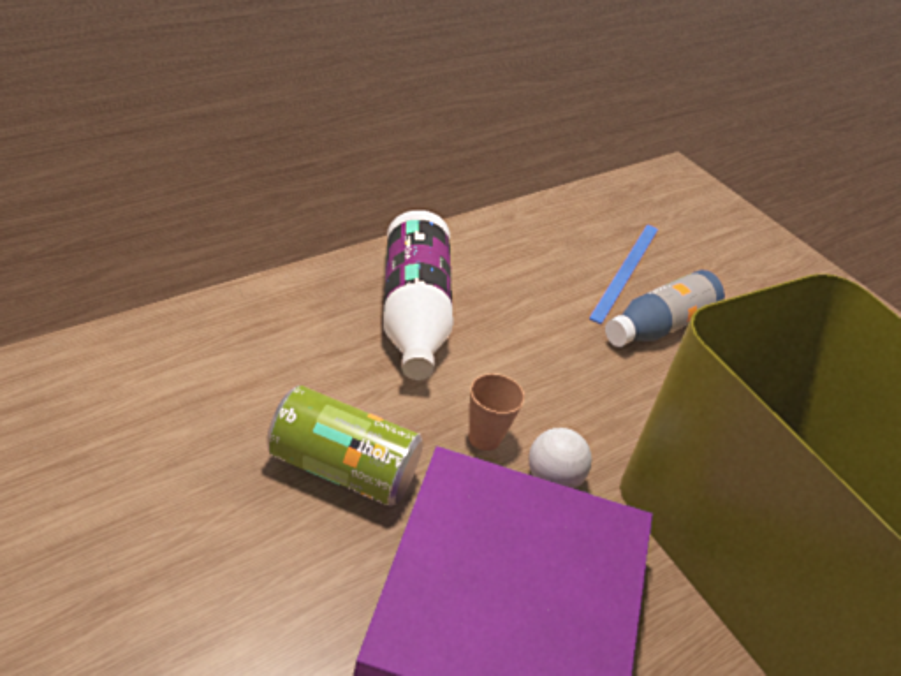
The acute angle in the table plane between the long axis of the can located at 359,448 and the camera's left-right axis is 21 degrees.
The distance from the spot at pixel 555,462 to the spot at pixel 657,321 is 25.9 cm.
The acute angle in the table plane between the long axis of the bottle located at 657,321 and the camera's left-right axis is 39 degrees.
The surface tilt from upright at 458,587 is 90 degrees.
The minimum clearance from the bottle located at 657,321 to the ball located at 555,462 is 17.2 cm.
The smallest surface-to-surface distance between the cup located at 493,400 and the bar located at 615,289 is 21.3 cm.
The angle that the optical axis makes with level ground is 41 degrees.
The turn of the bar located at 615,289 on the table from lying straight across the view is 64 degrees.
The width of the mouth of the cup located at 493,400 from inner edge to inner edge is 4.8 cm.
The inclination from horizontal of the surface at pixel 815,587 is 90 degrees.
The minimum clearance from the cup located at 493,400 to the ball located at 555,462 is 2.6 cm.
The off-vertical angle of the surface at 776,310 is 0 degrees.
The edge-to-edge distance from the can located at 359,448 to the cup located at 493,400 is 6.0 cm.
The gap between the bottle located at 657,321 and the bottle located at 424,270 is 16.9 cm.
